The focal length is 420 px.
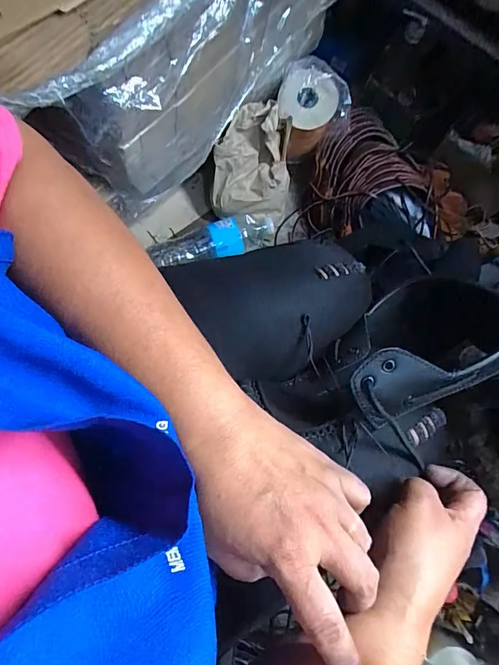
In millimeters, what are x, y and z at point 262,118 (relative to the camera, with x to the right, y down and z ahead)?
(19, -347, 717)

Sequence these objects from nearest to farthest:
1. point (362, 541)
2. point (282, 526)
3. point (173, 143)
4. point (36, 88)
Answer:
point (282, 526)
point (362, 541)
point (36, 88)
point (173, 143)

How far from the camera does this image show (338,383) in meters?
0.359

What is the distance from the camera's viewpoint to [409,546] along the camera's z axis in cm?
26.1

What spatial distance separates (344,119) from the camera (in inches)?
30.00

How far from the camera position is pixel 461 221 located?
794mm

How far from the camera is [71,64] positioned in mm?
406

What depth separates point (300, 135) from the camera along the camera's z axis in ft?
2.574

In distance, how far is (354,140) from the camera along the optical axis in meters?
0.793

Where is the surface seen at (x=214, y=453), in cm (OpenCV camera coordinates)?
(-2.0, 6.8, 22.4)

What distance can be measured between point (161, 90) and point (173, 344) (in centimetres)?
37.8

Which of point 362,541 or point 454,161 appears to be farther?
point 454,161

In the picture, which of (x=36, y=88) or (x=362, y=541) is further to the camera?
(x=36, y=88)

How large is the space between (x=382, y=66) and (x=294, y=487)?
0.802m

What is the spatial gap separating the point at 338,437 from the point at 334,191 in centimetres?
59.5

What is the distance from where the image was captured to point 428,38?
2.402 feet

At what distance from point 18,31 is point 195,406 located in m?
0.402

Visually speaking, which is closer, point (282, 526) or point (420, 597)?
point (282, 526)

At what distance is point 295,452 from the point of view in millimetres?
244

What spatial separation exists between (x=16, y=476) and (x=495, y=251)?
2.927ft

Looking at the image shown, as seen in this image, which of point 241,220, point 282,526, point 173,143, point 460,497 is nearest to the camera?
point 282,526

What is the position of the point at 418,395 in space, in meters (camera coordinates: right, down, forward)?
(0.121, 0.048, 0.309)

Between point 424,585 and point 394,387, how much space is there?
12.6 centimetres
